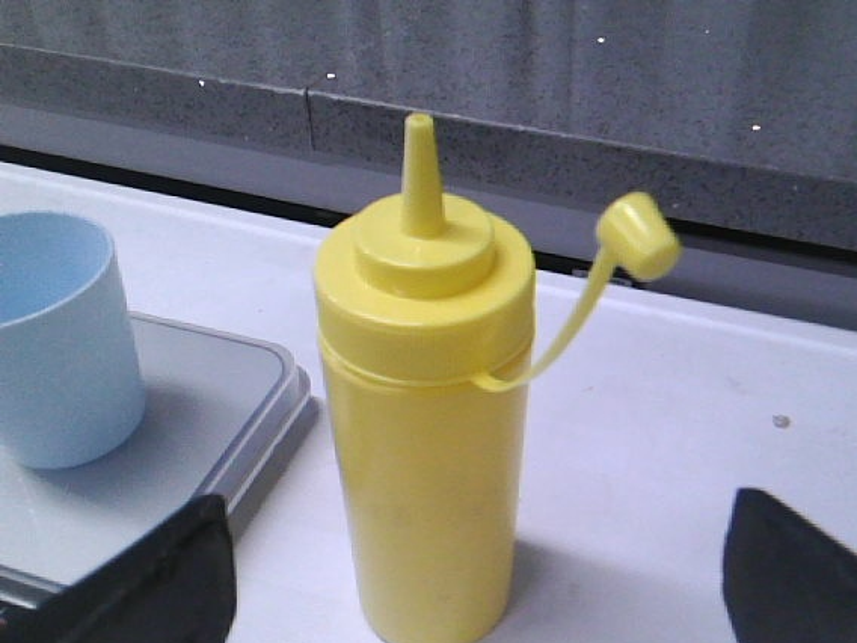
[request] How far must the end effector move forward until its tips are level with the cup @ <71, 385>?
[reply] 5.9 inches or so.
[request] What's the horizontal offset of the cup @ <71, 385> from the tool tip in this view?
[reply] 6.0 inches to the left.
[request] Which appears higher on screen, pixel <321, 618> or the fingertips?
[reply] In the photo, the fingertips appear higher than pixel <321, 618>.
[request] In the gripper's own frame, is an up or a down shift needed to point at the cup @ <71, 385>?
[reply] It's down.
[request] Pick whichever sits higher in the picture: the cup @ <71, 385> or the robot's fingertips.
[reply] The cup @ <71, 385> is higher in the picture.
